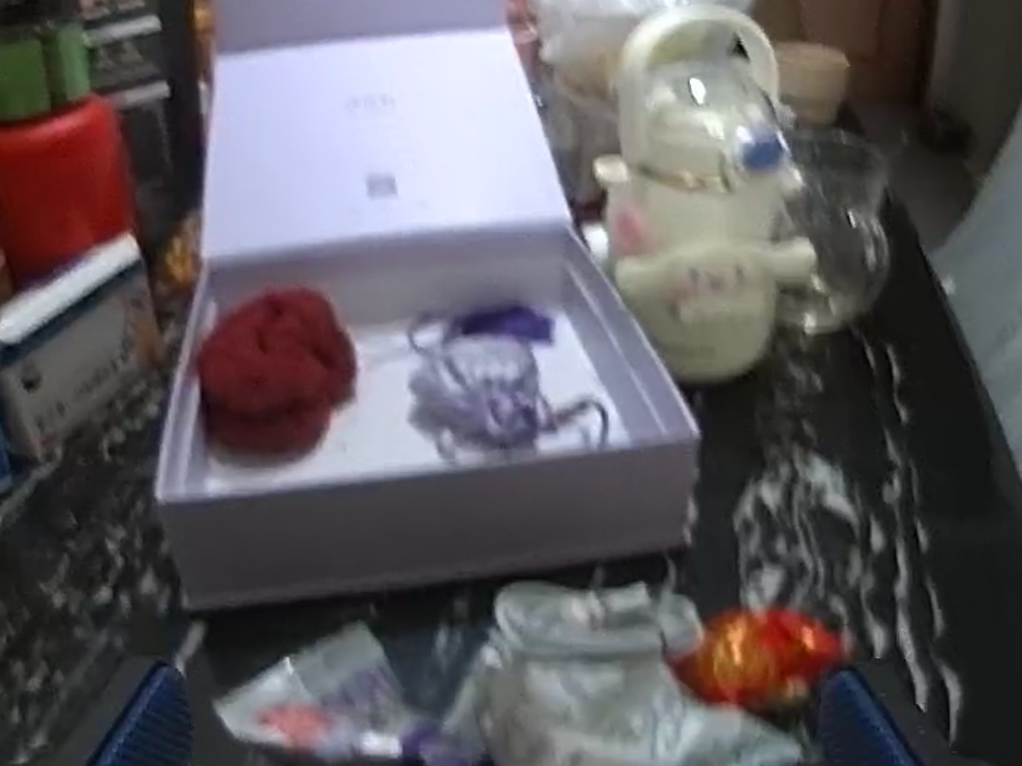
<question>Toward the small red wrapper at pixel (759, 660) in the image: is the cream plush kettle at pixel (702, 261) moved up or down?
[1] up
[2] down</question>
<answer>[2]</answer>
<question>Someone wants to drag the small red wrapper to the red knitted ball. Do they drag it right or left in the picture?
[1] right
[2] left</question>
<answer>[2]</answer>
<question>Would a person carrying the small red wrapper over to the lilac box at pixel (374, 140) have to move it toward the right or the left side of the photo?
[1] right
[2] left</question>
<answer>[2]</answer>
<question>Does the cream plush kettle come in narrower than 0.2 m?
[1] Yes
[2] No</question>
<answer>[1]</answer>
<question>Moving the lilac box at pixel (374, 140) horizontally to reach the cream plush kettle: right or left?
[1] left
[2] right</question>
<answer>[2]</answer>
